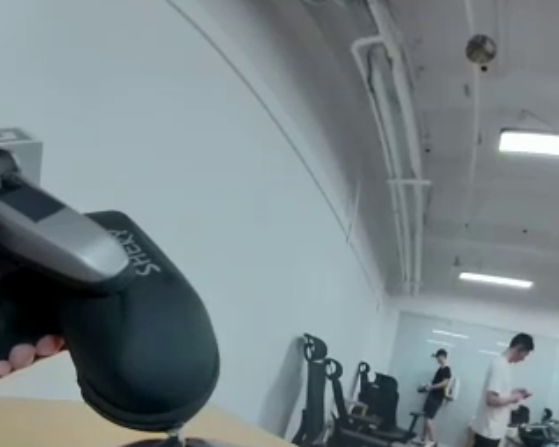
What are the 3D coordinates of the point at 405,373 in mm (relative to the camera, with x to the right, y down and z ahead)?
(2380, 2423, 4295)

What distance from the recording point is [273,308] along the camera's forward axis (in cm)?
135.5

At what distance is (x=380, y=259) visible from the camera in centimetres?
404.1

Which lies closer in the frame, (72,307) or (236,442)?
(72,307)

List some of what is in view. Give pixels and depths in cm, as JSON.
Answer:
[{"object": "case", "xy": [122, 317], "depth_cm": 8.5}]

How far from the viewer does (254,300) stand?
47.33 inches

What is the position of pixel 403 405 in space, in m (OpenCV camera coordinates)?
(2.345, 2.849, 3.954)

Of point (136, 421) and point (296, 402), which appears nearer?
point (136, 421)

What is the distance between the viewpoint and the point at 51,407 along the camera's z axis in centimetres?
35.4

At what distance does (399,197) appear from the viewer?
2805 millimetres

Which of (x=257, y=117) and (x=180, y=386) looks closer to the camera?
(x=180, y=386)

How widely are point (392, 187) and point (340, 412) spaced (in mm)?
2041

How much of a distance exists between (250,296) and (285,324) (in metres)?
0.420

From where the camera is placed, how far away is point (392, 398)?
93.15 inches

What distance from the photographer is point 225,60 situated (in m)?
1.152

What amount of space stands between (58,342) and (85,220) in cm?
7.3

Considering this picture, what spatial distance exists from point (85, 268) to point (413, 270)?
473.4cm

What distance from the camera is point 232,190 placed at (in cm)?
110.5
